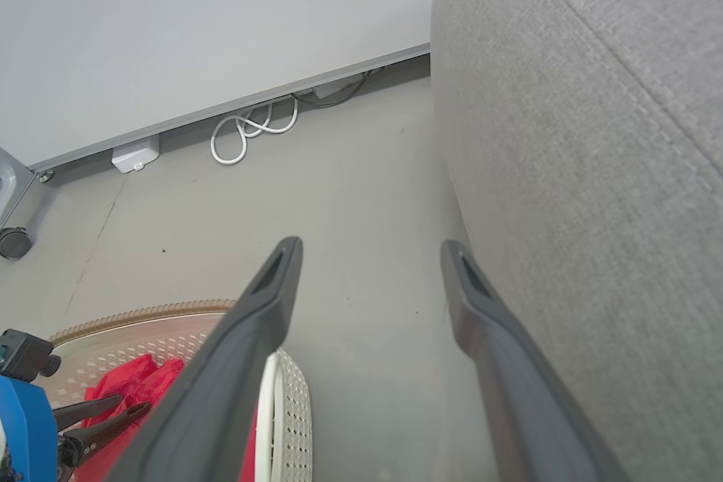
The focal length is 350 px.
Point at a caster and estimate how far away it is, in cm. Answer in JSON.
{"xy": [10, 242], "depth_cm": 65.1}
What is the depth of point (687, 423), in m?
0.089
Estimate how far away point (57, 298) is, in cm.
58.4
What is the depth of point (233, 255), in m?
0.554
